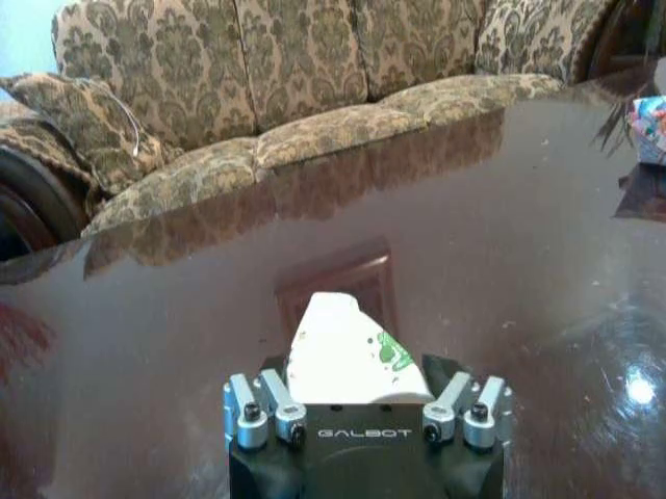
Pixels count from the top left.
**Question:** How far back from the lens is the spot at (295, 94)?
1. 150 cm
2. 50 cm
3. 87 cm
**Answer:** 1.

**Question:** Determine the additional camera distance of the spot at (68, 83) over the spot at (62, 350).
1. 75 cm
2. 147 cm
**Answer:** 1.

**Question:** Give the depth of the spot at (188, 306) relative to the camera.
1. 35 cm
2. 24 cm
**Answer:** 1.

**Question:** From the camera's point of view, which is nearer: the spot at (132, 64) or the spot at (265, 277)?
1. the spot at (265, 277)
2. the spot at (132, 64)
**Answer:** 1.

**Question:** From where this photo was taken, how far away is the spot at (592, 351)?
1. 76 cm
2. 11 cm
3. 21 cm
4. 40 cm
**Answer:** 3.

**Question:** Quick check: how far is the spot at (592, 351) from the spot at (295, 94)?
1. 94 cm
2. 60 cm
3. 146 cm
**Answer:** 3.

